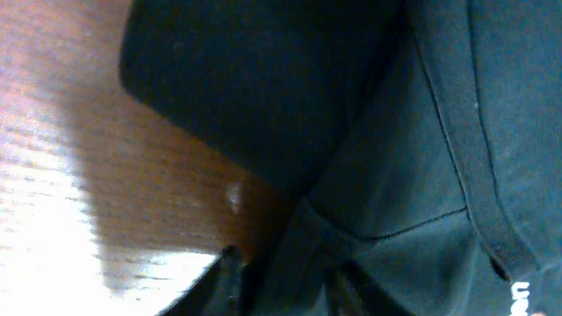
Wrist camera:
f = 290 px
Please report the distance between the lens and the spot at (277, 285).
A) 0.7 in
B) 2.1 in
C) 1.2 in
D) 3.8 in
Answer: D)
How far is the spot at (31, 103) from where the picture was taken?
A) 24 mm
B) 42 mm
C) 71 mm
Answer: C)
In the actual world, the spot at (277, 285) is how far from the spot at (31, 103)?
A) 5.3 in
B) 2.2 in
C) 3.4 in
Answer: C)
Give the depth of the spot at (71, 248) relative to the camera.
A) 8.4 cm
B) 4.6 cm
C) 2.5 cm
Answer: A)
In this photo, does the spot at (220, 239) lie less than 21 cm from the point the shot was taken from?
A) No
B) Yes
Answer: B)
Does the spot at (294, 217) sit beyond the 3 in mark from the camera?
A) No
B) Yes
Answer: B)
